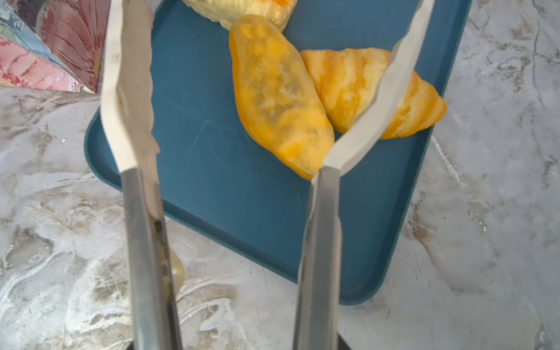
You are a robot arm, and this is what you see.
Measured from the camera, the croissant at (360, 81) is 23.0 cm away.
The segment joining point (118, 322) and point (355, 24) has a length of 33.0 cm.
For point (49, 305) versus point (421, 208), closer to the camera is point (49, 305).
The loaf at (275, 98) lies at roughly 21.2 cm from the camera.
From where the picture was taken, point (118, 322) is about 19.4 cm away.
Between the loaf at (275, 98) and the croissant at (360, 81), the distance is 7.0 cm.
